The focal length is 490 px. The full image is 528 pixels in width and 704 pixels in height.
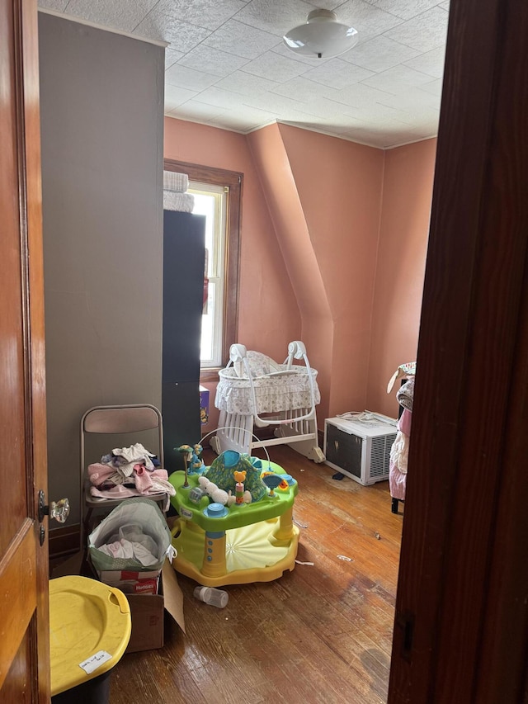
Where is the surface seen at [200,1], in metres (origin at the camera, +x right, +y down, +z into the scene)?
(-0.25, -1.40, 1.97)

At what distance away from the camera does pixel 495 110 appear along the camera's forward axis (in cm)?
49

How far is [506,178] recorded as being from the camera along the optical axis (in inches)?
19.3

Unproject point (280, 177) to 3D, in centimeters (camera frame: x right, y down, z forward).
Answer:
(13, -129, 364)

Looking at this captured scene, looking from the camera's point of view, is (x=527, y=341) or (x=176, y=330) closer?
(x=527, y=341)

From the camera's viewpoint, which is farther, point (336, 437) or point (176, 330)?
point (336, 437)

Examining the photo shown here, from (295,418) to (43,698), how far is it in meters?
2.66

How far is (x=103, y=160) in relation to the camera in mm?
2312

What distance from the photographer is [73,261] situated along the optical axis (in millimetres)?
2291

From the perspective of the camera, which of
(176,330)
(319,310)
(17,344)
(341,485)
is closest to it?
(17,344)

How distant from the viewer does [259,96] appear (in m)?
2.96

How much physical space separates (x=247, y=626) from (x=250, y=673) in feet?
0.80

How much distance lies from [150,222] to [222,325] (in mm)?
1543

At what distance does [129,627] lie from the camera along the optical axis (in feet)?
4.45

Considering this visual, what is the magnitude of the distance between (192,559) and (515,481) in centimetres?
208

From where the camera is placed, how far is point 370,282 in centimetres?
414

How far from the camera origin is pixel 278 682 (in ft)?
5.63

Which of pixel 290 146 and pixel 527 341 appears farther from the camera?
pixel 290 146

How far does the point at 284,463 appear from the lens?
3.74 metres

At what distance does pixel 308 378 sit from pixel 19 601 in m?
2.96

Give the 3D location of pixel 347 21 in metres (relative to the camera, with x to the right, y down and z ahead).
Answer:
(0.36, -1.40, 2.09)

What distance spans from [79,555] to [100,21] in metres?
2.38

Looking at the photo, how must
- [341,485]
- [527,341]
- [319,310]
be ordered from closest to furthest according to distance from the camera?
[527,341] → [341,485] → [319,310]
